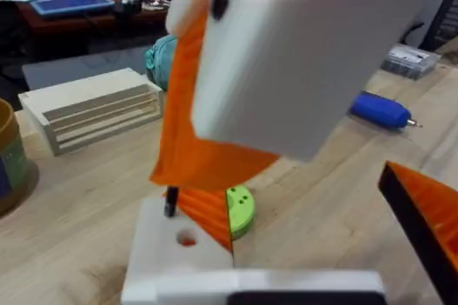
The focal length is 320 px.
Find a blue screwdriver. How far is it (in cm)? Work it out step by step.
Location: (382, 110)
Endpoints: (381, 127), (393, 100)
Size in the image = √((393 − 381)² + (127 − 100)²) = 30 px
True size ≈ 4.9 cm
Distance from the camera = focal length × true size / size in the image = 320 × 4.9 / 30 = 52.3 cm
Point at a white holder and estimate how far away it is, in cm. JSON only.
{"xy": [162, 260], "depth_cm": 10.6}
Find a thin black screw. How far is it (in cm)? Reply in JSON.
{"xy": [169, 202], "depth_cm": 11.6}
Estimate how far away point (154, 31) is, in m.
1.503
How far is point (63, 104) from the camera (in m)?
0.459
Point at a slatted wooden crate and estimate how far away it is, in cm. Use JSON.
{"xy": [93, 106], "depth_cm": 48.4}
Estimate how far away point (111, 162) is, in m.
0.446
